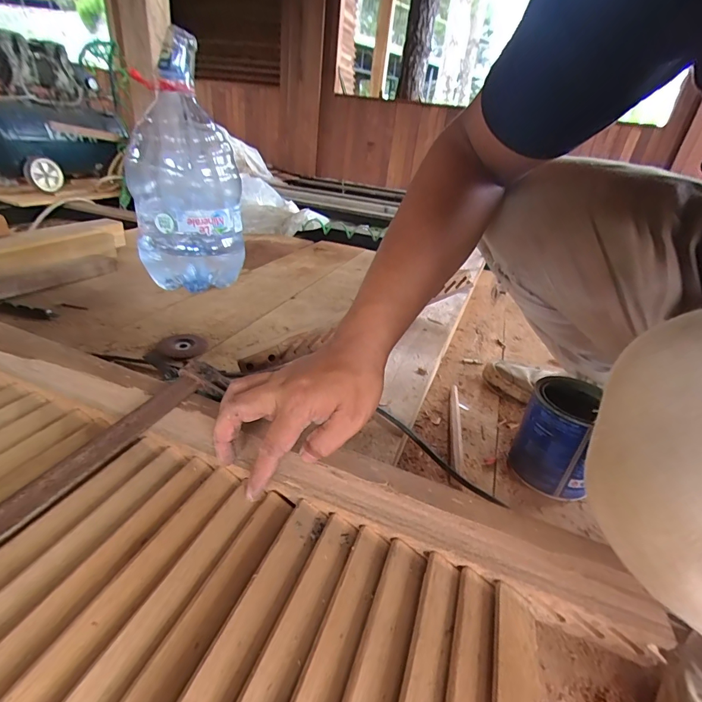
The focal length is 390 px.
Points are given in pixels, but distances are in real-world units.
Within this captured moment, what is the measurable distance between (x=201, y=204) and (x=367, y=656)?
106.5cm

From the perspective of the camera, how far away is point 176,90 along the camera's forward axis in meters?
0.823

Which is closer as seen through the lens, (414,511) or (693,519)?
(693,519)

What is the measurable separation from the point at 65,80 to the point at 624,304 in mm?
2513

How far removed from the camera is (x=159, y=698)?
0.663 feet

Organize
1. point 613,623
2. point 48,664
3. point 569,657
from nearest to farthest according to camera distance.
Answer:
point 48,664 < point 613,623 < point 569,657

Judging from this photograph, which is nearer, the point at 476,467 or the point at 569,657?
the point at 569,657

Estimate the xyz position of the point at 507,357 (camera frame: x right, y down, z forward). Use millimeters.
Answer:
(344, 14, 850)

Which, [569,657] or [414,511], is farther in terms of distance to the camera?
[569,657]

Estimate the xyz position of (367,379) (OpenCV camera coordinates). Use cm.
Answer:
(1.4, 2.3, 31.6)

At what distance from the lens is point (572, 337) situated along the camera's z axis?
1.686ft

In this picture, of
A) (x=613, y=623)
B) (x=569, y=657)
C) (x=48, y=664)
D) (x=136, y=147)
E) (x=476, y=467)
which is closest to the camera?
(x=48, y=664)

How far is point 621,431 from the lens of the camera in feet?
0.513

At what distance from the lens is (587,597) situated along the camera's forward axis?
0.877 ft

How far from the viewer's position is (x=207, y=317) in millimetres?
853

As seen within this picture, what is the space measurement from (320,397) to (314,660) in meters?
0.161

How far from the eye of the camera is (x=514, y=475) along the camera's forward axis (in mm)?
531

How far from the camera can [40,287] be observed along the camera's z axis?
0.845 metres

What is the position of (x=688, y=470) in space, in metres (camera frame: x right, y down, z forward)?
(0.114, 0.041, 0.132)

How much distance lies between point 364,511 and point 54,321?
0.769 m

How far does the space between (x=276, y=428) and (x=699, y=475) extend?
242 millimetres

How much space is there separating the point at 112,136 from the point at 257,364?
1.936 meters

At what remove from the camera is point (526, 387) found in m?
0.672
